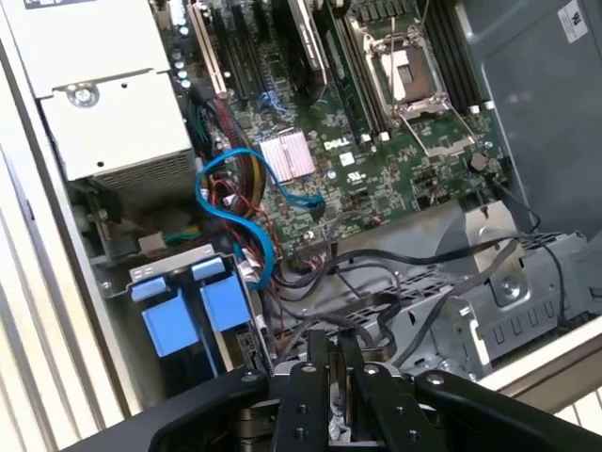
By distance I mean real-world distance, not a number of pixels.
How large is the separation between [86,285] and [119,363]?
7.40 inches

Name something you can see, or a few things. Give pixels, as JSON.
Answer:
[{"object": "light blue cable", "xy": [249, 225]}]

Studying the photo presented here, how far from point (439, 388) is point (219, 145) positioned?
0.872 feet

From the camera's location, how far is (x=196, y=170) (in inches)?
9.76

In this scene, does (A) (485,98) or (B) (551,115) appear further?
(A) (485,98)

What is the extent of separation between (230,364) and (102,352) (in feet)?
0.622

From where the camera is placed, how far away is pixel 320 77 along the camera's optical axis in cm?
30.2

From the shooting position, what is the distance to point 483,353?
0.768 ft

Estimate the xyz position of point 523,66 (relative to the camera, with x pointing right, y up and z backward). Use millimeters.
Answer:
(227, 167, -375)

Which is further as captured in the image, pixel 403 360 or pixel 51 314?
pixel 51 314

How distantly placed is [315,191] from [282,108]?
86 mm

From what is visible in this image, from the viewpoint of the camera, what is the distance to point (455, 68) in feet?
1.337

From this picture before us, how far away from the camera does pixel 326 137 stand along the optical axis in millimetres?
371

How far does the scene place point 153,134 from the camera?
19.2 cm

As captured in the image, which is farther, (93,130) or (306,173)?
(306,173)

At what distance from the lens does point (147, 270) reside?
19.6 centimetres

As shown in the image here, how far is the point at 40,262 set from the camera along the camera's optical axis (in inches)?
12.70

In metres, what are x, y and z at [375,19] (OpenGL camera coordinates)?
(0.080, 0.224, -0.391)
